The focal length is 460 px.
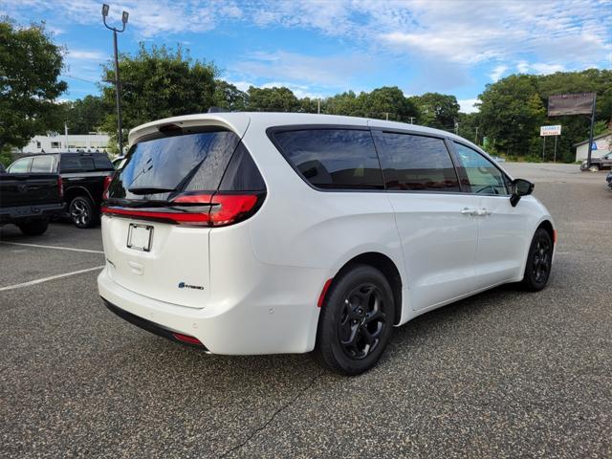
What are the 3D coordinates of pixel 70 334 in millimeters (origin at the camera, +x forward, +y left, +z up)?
(3789, 1944, -864)

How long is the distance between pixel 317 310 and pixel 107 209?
5.32 feet

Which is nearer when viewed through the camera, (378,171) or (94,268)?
(378,171)

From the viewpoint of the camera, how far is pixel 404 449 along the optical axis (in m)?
2.24

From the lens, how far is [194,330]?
2.48m

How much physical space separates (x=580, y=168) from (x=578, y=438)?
1675 inches

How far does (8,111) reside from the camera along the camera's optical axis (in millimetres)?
17469

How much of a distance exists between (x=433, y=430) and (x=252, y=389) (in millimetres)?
1091

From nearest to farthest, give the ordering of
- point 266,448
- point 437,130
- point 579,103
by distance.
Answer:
1. point 266,448
2. point 437,130
3. point 579,103

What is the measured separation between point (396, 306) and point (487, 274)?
4.27ft

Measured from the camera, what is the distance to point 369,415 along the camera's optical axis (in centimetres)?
254

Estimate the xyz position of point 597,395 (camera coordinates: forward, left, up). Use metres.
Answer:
(2.73, -1.73, -0.99)

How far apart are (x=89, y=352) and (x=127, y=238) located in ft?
3.56

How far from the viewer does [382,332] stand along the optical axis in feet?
10.2

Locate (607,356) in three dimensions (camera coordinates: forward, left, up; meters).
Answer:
(3.29, -2.16, -0.91)

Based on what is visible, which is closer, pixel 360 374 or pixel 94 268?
pixel 360 374

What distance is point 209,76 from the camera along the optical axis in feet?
69.0

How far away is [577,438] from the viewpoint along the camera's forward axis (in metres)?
2.32

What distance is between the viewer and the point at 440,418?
8.21 feet

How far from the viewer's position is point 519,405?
262 cm

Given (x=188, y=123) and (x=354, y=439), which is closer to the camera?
(x=354, y=439)

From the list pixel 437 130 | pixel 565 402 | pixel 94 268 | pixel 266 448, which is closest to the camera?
pixel 266 448

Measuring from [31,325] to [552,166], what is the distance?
49.5 meters
